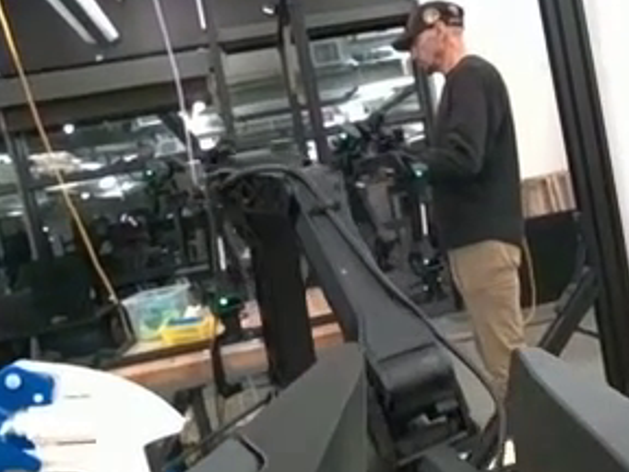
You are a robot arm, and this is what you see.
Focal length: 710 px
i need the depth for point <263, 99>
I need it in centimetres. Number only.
493.7
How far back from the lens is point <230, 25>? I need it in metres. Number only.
4.960
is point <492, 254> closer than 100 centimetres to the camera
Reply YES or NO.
NO.
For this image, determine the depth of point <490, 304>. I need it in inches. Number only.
94.0
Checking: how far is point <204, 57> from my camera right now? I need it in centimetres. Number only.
489.8
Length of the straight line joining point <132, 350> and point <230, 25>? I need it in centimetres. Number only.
323.3
